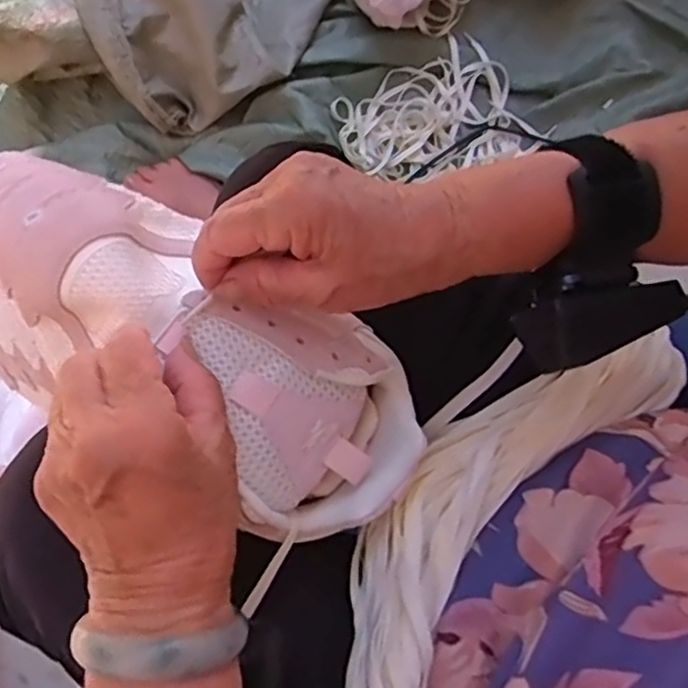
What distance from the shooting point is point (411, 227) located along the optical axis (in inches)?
10.41

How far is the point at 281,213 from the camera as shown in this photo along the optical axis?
0.822 feet

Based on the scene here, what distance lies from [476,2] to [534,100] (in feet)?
0.516

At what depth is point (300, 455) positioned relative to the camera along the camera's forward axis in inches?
12.52

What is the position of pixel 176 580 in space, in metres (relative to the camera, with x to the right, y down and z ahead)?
(-0.062, 0.085, 0.246)

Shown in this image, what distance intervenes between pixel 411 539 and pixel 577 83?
700 mm

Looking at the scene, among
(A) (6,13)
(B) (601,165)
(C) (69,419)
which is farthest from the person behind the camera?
(A) (6,13)

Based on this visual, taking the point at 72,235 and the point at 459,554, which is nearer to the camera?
the point at 72,235

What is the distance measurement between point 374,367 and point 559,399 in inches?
4.17

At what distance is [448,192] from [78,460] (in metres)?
0.182

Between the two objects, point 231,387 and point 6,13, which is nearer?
point 231,387

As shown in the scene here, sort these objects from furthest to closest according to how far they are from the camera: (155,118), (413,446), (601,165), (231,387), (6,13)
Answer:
(155,118)
(6,13)
(413,446)
(231,387)
(601,165)

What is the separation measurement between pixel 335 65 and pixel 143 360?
652 mm

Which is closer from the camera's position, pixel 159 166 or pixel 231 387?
pixel 231 387

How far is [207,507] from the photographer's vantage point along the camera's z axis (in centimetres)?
25.2

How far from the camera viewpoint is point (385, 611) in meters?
0.352

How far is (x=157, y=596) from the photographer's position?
24.6 centimetres

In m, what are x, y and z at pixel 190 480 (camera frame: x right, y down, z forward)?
(-0.058, 0.050, 0.245)

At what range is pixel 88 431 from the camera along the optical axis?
23.5 cm

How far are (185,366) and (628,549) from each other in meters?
0.190

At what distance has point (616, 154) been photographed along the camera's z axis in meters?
0.272

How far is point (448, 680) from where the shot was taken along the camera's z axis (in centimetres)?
33.2

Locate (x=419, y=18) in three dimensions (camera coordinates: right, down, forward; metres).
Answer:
(0.097, -0.422, 0.805)
